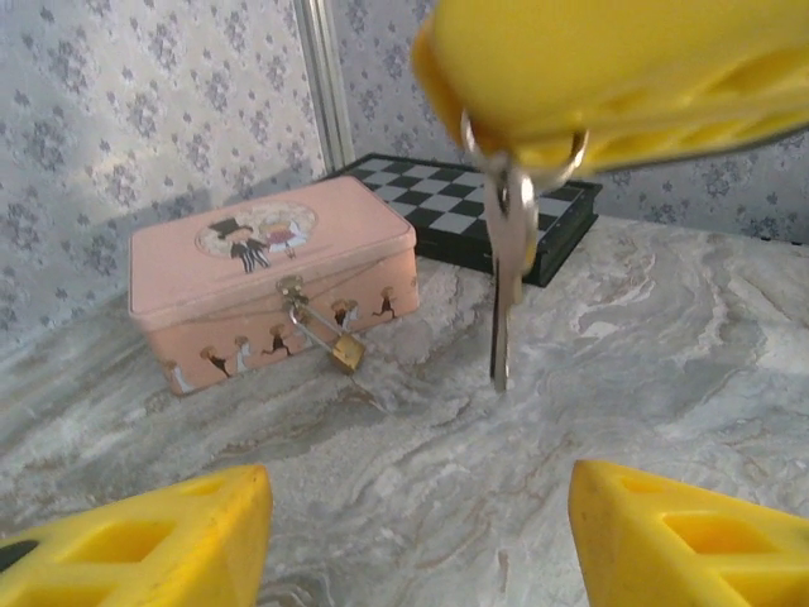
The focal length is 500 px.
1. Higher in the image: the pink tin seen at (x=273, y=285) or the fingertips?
The pink tin seen at (x=273, y=285).
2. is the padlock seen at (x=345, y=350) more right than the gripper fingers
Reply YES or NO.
NO.
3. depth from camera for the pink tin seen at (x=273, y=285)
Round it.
40 cm.
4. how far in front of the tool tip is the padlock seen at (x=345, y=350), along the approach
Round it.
29 cm.
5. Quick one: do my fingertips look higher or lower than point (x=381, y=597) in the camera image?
Higher.
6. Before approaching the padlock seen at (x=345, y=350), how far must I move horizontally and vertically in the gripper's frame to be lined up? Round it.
Left: 6 cm, then down: 15 cm.
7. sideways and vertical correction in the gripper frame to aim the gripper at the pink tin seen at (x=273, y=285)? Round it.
Left: 12 cm, then down: 9 cm.
